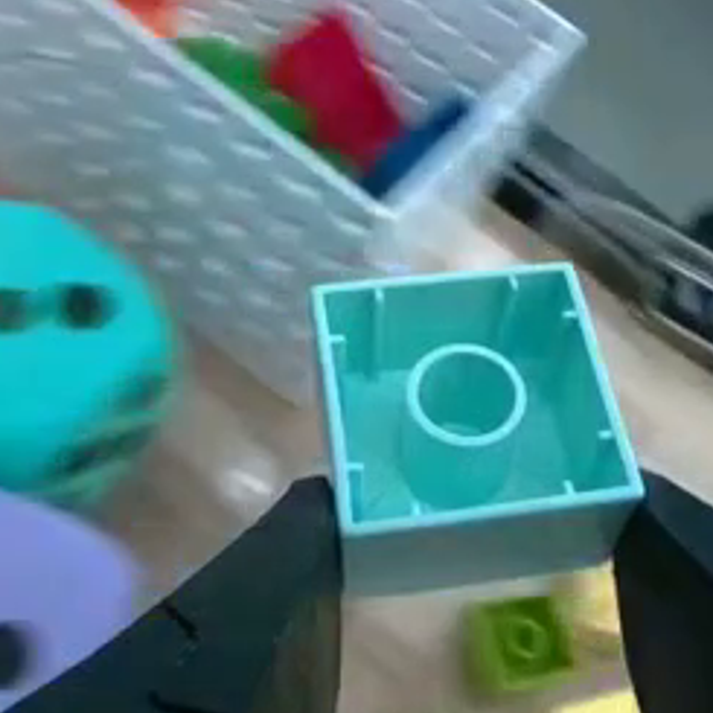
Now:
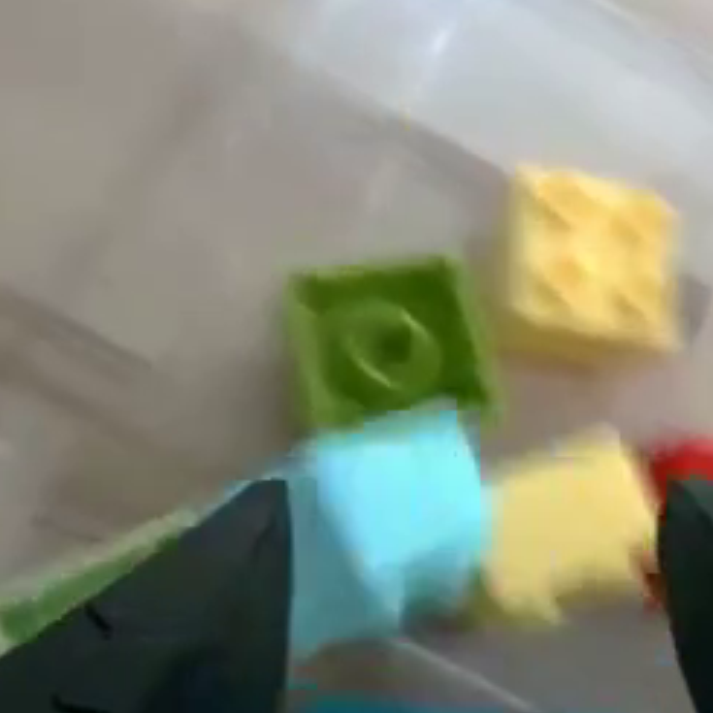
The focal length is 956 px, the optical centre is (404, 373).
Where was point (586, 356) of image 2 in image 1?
hidden
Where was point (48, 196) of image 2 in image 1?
hidden
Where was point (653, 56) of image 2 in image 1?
hidden
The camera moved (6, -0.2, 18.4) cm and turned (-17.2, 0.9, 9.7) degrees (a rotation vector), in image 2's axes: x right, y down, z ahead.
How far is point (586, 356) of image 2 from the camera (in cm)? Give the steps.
In image 1: hidden, so can't triangulate
Depth by eye: about 19.8 cm
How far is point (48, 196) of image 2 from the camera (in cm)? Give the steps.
In image 1: hidden, so can't triangulate
Depth by eye: about 18.4 cm
